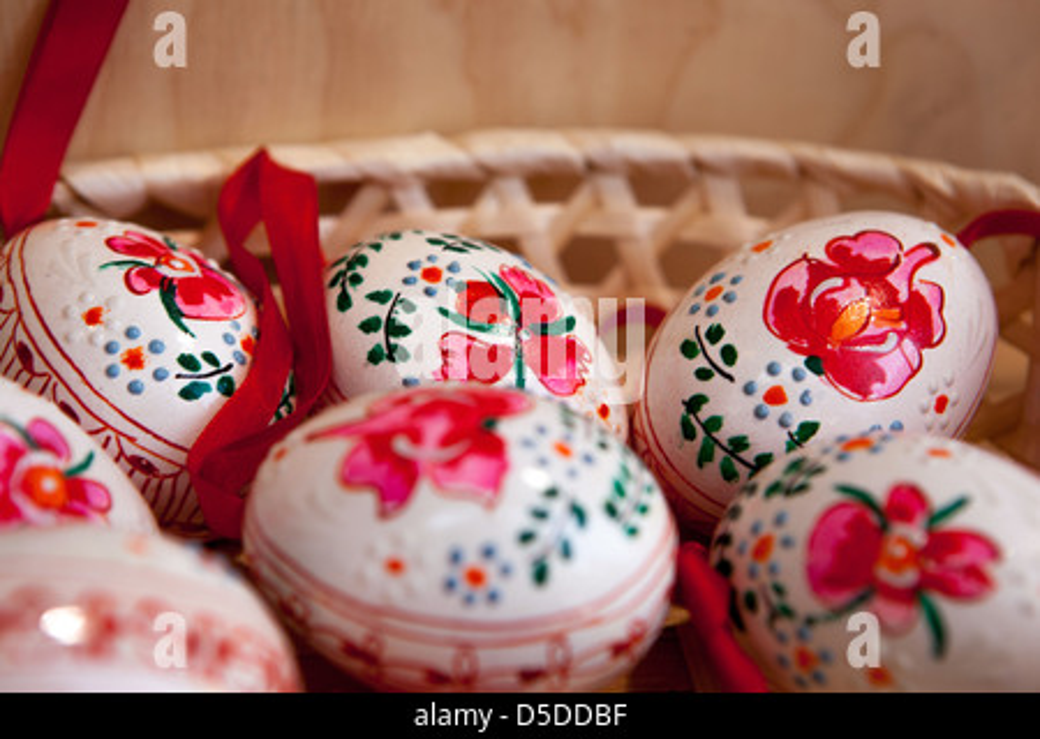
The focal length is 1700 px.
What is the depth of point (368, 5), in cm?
29.3
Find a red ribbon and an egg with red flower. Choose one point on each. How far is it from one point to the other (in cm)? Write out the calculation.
Red ribbon: pixel (276, 340), depth ≈ 25.0 cm
Egg with red flower: pixel (814, 352), depth ≈ 24.2 cm
Gap across the image ≈ 7.8 cm
Depth gap = 25.0 − 24.2 = 0.8 cm
Distance = √(gap across the image² + depth gap²) = √(7.8² + 0.8²) = 7.8 cm
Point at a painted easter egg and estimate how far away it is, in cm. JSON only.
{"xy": [465, 541], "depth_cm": 20.4}
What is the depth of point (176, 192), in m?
0.277
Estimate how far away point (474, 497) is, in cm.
20.6
